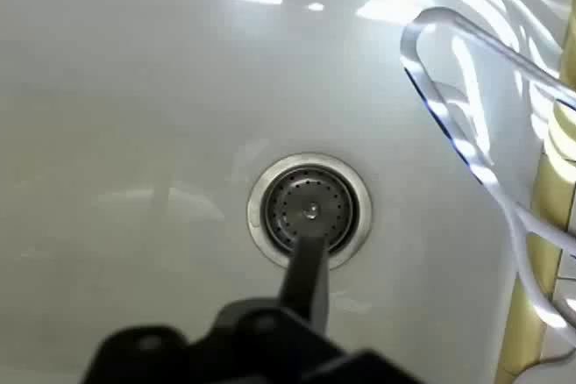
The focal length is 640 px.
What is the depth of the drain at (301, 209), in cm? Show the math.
Physical size ≈ 10.9 cm
Edge pixels: (248, 207), (370, 213)
Apparent size = √((370 − 248)² + (213 − 207)²) = 122 px
Distance = focal length × physical size / apparent size = 640 × 10.9 / 122 = 57.2 cm
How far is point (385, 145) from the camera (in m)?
0.564
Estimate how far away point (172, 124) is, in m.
0.545
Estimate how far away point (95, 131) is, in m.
0.540
